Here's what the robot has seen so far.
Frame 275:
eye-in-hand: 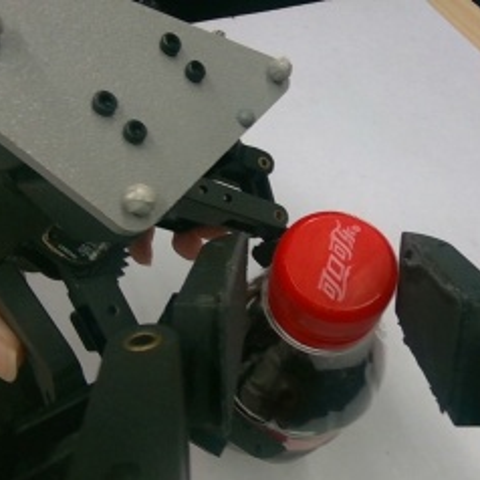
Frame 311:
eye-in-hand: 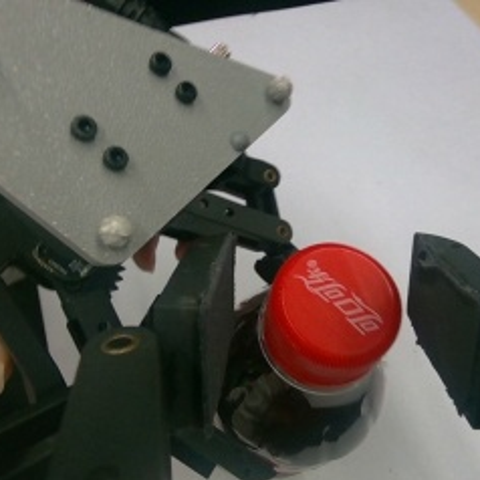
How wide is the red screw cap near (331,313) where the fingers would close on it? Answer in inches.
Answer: 1.1 inches
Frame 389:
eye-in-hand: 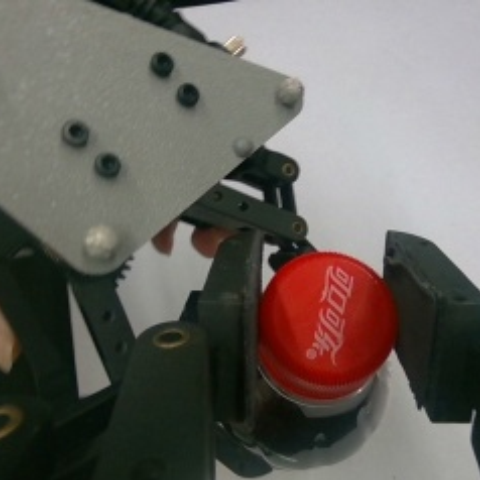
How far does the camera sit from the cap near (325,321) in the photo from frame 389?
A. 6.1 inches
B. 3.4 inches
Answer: B
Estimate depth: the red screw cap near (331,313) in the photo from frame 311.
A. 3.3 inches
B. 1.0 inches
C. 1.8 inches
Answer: A
